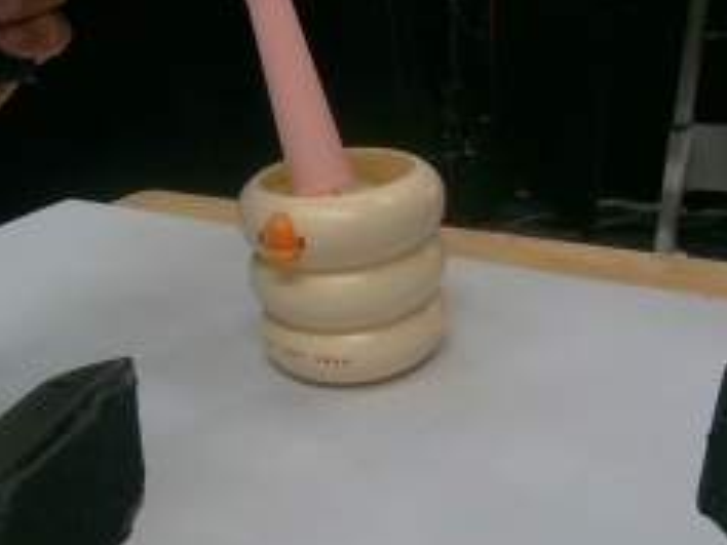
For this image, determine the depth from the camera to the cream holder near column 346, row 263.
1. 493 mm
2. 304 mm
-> 2
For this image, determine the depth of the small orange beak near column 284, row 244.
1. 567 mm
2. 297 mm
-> 2
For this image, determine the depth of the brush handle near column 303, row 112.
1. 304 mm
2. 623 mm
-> 1
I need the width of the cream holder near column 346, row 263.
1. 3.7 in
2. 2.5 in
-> 1
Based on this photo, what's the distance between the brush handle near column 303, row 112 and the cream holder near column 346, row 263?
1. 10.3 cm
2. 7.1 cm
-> 2
